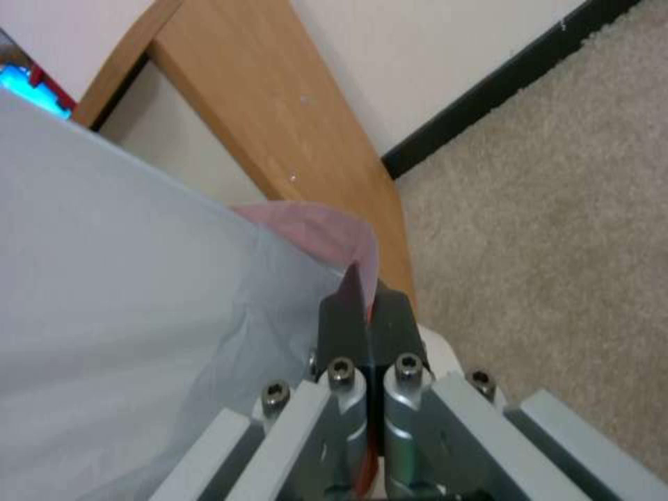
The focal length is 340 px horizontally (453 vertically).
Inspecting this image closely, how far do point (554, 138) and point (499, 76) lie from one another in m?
0.139

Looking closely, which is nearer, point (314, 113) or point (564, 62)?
point (314, 113)

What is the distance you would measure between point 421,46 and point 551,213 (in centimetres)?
29.9

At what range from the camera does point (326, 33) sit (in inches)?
22.64

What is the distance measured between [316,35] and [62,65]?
45.3 centimetres

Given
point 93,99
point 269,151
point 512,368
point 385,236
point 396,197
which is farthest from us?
point 396,197

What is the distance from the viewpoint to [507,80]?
0.633 meters

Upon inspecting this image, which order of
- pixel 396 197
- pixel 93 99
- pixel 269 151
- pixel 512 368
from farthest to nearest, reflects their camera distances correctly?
pixel 396 197, pixel 512 368, pixel 269 151, pixel 93 99

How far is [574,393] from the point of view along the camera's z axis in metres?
0.372

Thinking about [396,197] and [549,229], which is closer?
[549,229]

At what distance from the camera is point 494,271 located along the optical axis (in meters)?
0.508

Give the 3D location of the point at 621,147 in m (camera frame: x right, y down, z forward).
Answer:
(0.407, -0.110, 0.480)

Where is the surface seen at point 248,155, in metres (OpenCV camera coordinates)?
(-0.074, -0.061, 0.291)

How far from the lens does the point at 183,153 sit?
29.3 centimetres

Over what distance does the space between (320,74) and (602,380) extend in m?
0.472

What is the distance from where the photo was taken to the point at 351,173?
500mm

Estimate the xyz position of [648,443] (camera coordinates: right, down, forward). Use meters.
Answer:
(0.293, 0.136, 0.317)

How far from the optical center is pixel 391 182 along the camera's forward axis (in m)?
0.687

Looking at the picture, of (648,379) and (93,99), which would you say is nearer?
(93,99)

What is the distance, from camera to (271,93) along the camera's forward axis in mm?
365

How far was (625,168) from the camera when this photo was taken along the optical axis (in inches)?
18.20

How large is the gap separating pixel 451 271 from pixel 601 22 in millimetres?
420

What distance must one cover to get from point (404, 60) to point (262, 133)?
385 millimetres
